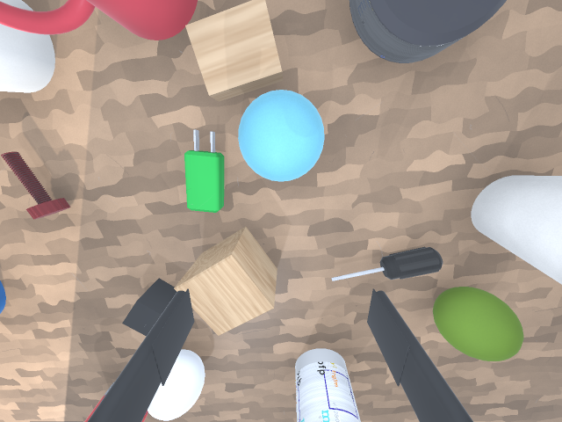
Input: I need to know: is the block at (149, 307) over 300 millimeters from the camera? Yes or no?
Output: No
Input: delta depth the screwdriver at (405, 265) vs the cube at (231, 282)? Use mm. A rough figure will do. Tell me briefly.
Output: It's 29 millimeters deeper.
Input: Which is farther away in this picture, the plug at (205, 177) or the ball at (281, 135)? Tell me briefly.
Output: That would be the plug.
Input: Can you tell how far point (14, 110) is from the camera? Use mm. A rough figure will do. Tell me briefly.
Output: I'd estimate 164 millimeters.
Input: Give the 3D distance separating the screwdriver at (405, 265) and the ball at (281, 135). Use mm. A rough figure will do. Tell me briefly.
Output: I'd say 150 millimeters.
